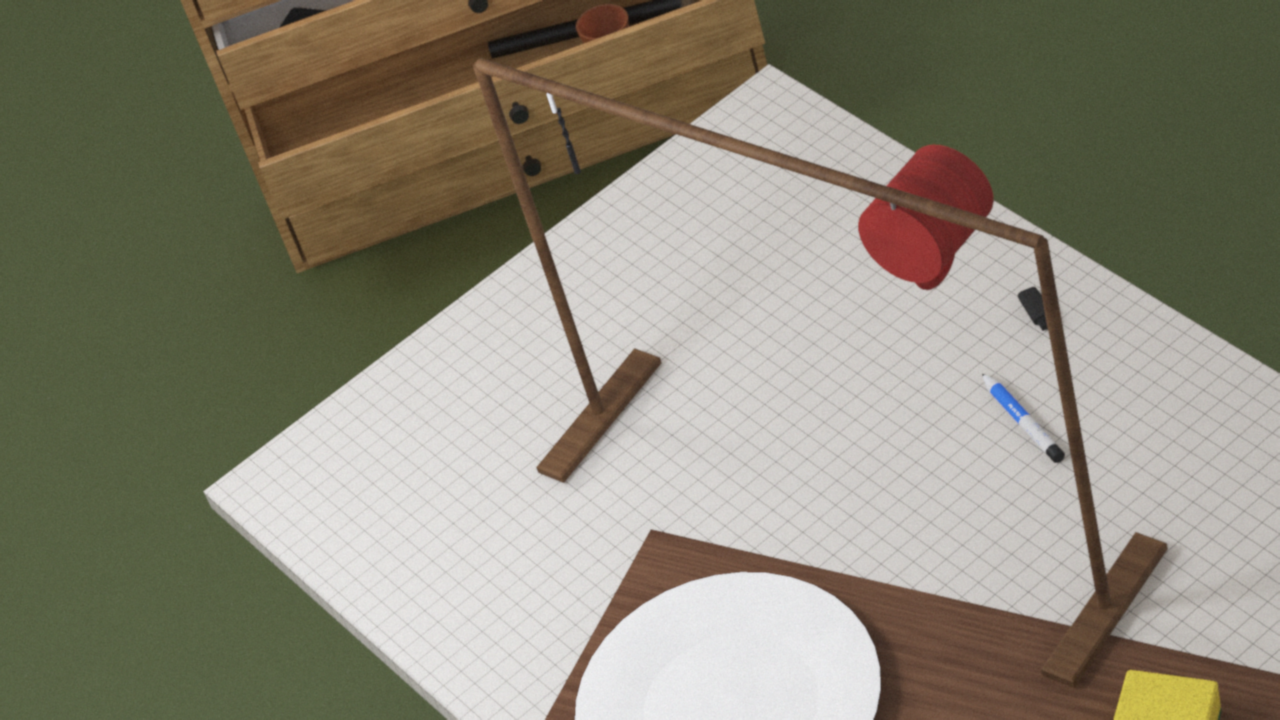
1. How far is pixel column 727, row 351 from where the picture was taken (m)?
Looks like 2.87 m.
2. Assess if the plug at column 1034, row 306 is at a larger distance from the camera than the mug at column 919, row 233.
Yes
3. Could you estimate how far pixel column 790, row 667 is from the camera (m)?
I'd estimate 2.60 m.
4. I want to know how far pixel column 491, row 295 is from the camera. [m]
About 2.99 m.
